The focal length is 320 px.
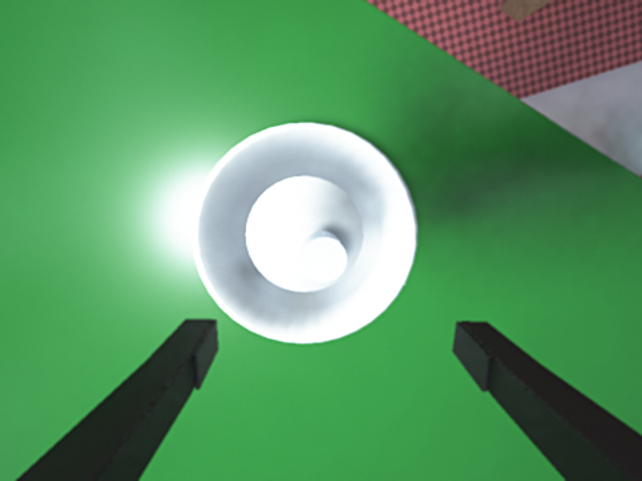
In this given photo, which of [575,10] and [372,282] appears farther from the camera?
[575,10]

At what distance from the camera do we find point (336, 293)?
239 millimetres

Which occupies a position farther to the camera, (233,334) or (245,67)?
(233,334)

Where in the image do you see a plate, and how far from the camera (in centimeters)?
(290, 206), 22.6 centimeters

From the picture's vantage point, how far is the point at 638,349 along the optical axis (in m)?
0.279

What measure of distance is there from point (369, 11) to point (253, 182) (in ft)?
0.436

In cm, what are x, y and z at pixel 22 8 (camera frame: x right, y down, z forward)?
(-18.6, -14.3, 19.0)

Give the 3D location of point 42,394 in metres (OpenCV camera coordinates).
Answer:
(-0.224, 0.124, 0.246)

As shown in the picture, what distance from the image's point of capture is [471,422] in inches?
11.13

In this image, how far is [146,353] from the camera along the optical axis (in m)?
0.246

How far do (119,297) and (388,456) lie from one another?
262 mm

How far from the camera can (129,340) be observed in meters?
0.242

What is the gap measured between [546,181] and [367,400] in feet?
0.721

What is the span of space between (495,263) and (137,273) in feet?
0.891

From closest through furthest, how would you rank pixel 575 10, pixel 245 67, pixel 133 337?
pixel 245 67 → pixel 133 337 → pixel 575 10

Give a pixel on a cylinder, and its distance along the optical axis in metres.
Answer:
(323,257), 0.211 metres

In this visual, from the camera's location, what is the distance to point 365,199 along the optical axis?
22.5cm

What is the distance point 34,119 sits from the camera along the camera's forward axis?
0.669ft

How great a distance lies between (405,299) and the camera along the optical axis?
0.253 meters
